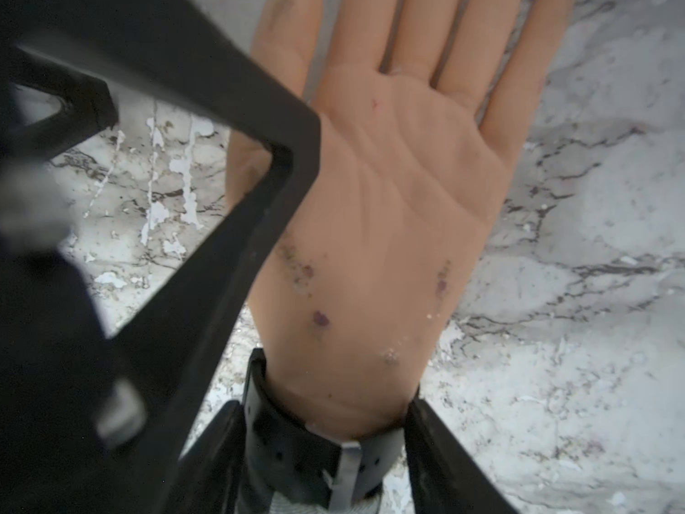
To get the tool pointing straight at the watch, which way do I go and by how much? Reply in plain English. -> Jog 0.1cm to the right and 0.1cm down.
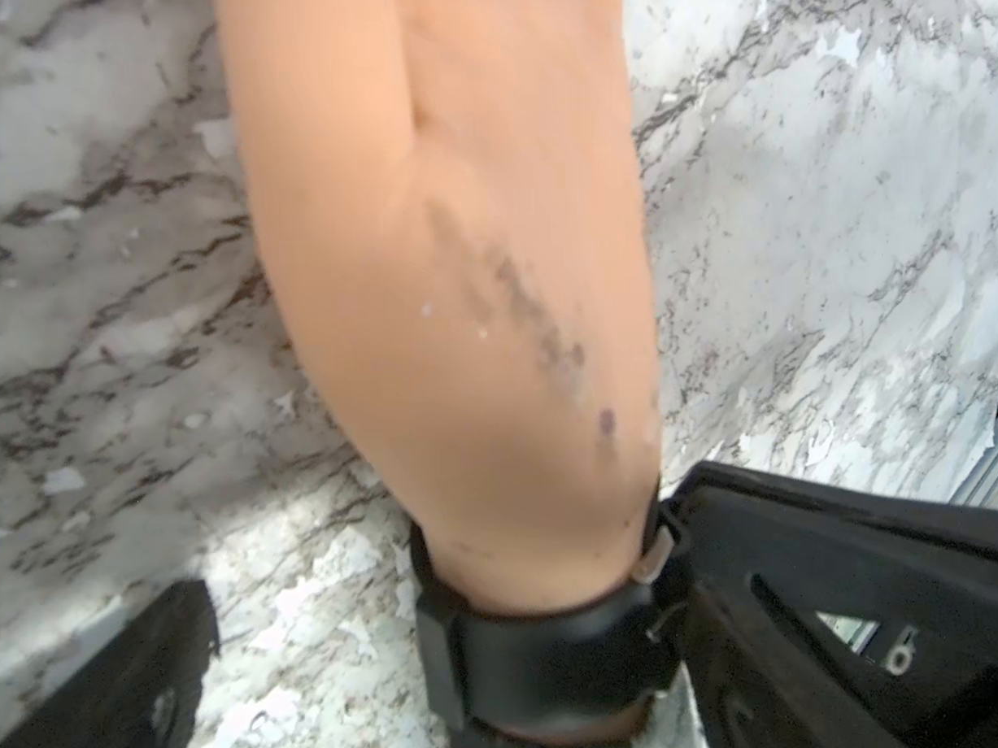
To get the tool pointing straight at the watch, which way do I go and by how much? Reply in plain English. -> Jog 1.8cm to the right and 0.7cm down.
